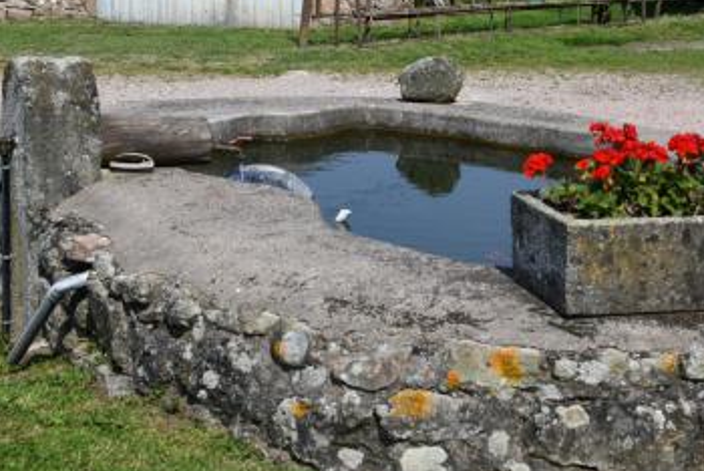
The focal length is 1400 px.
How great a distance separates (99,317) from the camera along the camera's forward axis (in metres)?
5.86

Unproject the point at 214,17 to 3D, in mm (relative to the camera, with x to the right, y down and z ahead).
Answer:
(-2051, -3249, 20909)

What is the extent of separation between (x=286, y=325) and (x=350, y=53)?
1231 centimetres

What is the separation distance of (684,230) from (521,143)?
3.84m

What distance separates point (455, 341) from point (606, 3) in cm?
1621

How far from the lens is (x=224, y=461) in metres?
4.89

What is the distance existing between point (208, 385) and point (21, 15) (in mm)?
17481

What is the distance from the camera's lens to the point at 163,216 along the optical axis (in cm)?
619

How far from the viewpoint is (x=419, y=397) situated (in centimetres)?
466

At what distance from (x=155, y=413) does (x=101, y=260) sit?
0.83 meters

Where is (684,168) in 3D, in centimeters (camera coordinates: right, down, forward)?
(121, -24, 505)

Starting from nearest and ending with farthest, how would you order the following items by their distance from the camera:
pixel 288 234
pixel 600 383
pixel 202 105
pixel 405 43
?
1. pixel 600 383
2. pixel 288 234
3. pixel 202 105
4. pixel 405 43

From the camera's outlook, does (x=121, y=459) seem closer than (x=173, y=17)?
Yes

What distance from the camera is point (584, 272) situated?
4.77 meters

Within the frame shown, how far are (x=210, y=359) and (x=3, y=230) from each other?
2055 mm

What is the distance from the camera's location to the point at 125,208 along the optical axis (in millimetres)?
6325

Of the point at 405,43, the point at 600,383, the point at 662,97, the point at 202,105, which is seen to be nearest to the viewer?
the point at 600,383

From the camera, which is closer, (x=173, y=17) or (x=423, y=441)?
(x=423, y=441)

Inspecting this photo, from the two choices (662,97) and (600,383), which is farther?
(662,97)

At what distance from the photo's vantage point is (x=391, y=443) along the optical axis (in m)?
4.70

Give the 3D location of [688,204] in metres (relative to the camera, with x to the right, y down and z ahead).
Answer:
(1.20, -0.11, 4.95)

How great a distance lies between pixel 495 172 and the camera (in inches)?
327

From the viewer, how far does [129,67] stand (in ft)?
51.2
